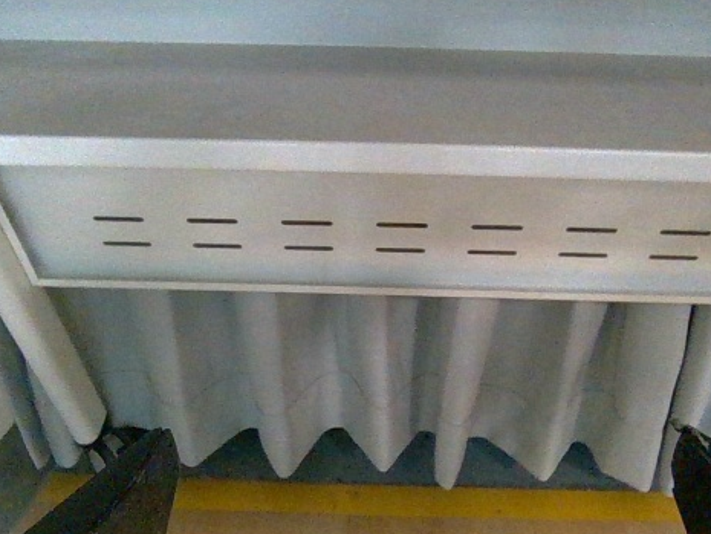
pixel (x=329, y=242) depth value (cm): 53.5
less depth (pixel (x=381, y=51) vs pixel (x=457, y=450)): pixel (x=381, y=51)
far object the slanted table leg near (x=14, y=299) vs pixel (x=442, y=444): pixel (x=442, y=444)
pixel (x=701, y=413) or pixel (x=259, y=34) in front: pixel (x=259, y=34)
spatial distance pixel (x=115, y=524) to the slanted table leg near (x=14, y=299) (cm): 55.1
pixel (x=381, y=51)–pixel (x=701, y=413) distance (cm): 56.4
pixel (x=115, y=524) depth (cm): 7.7
